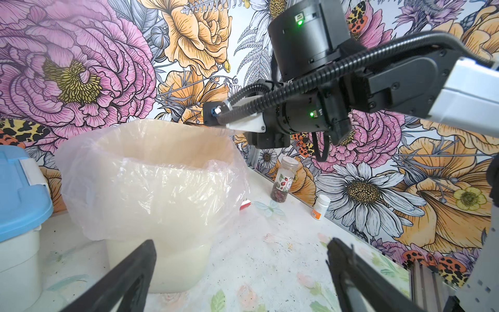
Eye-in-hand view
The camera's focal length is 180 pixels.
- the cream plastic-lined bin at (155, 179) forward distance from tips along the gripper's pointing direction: 0.12 m
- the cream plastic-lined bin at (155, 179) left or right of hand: left
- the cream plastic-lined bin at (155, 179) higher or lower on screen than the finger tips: higher
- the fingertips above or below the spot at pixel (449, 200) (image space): below
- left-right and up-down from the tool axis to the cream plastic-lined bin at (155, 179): 0.11 m to the left, then 0.04 m down
